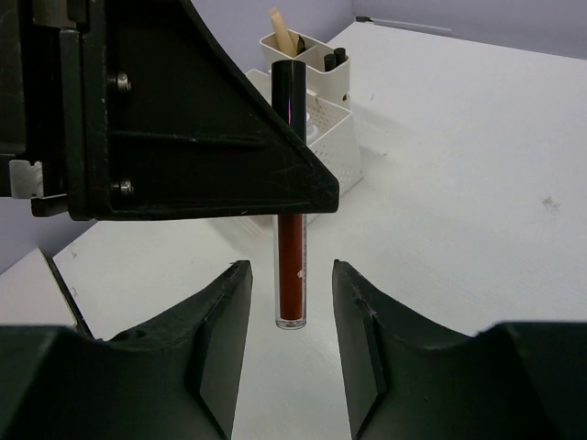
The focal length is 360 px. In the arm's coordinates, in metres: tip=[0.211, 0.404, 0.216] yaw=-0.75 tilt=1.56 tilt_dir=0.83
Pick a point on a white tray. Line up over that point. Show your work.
White tray: at (335, 137)
Going straight down, the gripper lands at: (290, 269)
Error right in the image ~ 0.013 m
Error up in the image ~ 0.237 m
Image right, in the arm's axes = (cos(yaw), sin(yaw)) = (cos(-0.75), sin(-0.75)) = (0.732, -0.682)
Image up, in the arm's axes = (-sin(yaw), cos(yaw)) = (0.682, 0.732)
Move = error right * image right + error up * image up = 0.013 * (0.732, -0.682) + 0.237 * (0.682, 0.732) = (0.171, 0.165) m
Goal = tip + move = (0.211, 0.404) + (0.171, 0.165) = (0.382, 0.569) m
Length of the move = sqrt(0.171**2 + 0.165**2) = 0.238 m
Lined up before the move (within 0.02 m)? 0.238 >= 0.02, so no
